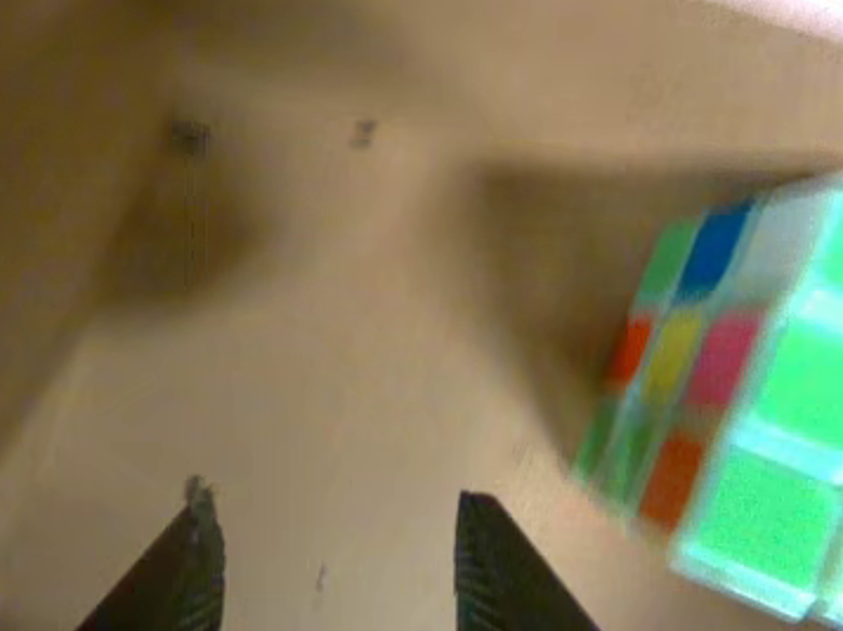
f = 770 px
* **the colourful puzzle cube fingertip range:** 7.0 centimetres
